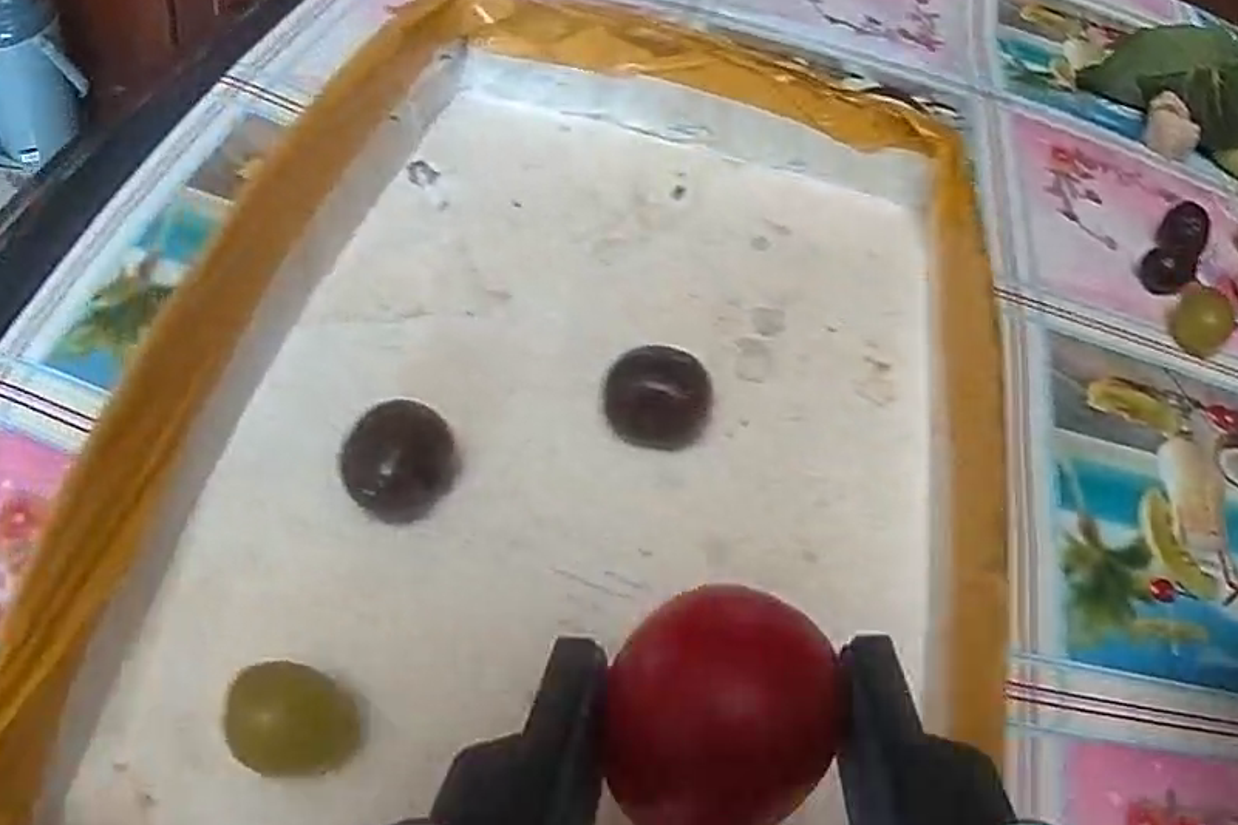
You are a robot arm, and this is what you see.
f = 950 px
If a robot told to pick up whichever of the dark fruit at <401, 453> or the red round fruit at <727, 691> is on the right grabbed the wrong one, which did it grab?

the dark fruit

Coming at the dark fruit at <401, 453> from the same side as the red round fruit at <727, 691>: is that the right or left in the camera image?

right

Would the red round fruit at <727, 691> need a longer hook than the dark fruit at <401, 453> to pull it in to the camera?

no

